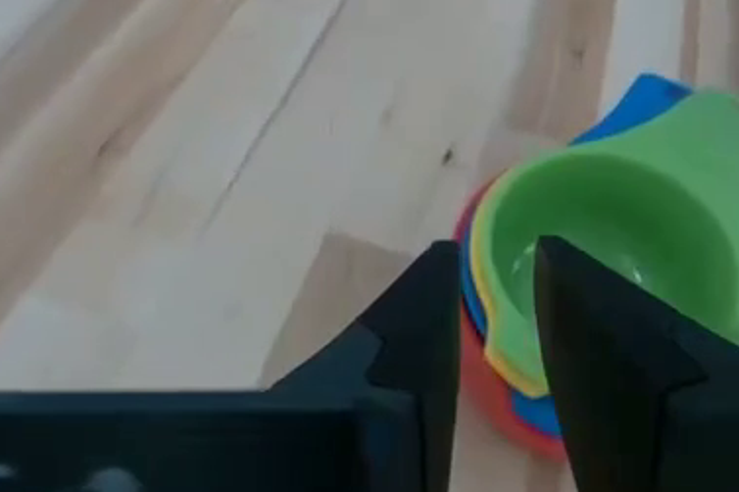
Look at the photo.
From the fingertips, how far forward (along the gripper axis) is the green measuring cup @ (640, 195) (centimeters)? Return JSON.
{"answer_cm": 8.0}

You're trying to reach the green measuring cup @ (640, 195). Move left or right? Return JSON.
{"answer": "right"}

